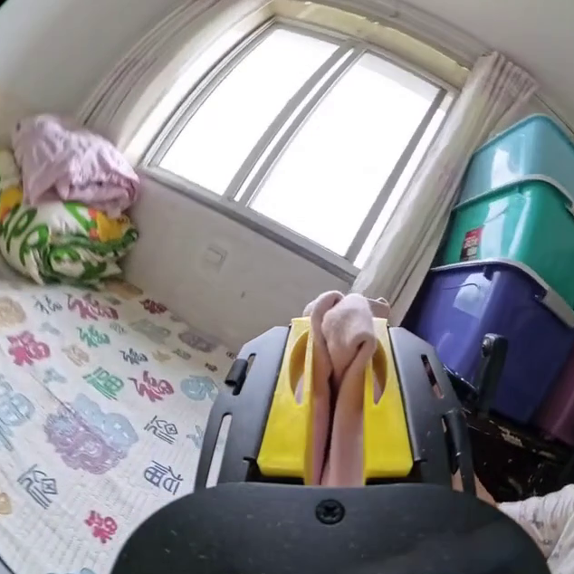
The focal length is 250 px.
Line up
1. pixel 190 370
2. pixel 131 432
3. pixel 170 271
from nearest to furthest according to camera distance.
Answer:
pixel 131 432 → pixel 190 370 → pixel 170 271

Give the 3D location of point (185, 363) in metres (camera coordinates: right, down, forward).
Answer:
(-0.533, 0.374, 1.230)

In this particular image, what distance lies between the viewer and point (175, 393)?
38.51 inches

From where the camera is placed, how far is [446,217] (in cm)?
132.7

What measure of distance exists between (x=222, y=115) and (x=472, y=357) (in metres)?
2.495

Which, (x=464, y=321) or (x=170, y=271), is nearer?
(x=464, y=321)

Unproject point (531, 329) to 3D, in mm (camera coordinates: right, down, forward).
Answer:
(874, 133, 624)

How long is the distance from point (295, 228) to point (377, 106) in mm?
1298

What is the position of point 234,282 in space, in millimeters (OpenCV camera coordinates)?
(-333, -29, 1624)

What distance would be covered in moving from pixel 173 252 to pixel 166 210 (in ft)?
0.958

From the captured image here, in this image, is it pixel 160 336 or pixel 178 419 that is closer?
pixel 178 419

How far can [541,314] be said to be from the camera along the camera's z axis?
62.3 cm

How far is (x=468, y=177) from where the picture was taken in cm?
129.1

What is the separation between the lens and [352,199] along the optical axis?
5.991 feet

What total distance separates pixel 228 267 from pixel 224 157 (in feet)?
3.290

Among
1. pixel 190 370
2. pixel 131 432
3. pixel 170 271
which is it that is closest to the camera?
pixel 131 432

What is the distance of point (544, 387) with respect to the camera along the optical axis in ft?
1.941

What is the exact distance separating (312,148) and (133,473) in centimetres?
215.7

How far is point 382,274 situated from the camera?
4.429ft

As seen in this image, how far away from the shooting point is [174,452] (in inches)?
26.75

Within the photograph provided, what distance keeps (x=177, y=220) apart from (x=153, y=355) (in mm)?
914

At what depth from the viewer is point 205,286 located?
164.8cm
